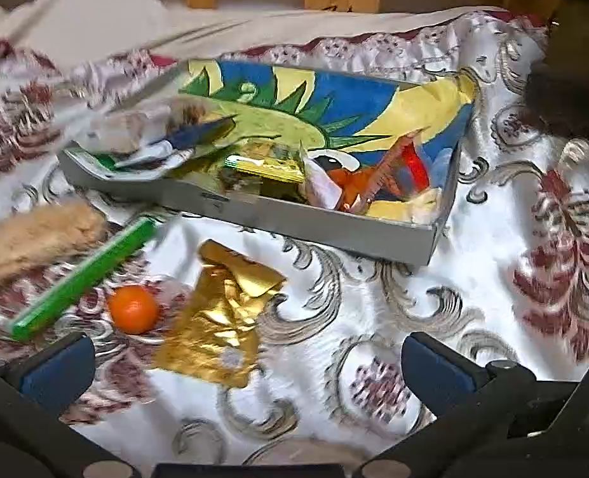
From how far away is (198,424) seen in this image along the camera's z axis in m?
0.246

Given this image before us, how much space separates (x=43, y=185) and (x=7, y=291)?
0.491 feet

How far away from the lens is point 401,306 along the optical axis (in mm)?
321

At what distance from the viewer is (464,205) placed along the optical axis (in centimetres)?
38.7

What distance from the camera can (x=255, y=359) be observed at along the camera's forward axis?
0.935ft

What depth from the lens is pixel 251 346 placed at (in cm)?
29.3

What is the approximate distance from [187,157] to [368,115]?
21.5cm

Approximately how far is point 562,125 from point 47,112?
0.566 metres

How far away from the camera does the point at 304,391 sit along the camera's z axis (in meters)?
0.265

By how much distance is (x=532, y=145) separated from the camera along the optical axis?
1.257 feet

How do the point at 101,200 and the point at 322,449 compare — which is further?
the point at 101,200

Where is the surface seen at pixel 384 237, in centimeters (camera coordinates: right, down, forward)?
(6.2, -0.1, 32.3)

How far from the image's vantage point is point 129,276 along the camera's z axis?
1.079 ft

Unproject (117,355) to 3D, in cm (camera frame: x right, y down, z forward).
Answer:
(-11.0, 7.4, 27.9)

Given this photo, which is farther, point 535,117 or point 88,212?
point 535,117

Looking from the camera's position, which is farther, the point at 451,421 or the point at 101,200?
the point at 101,200

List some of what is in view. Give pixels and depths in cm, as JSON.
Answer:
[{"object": "gold foil packet", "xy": [223, 320], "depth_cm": 30.2}, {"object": "pillow", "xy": [96, 12], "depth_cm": 59.9}, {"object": "green stick pack", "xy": [84, 278], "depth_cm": 31.4}, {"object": "shallow grey box", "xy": [281, 221], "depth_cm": 34.7}, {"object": "tan wrapped cake", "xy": [40, 232], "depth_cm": 31.9}]

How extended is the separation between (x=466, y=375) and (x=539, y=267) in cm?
27.8
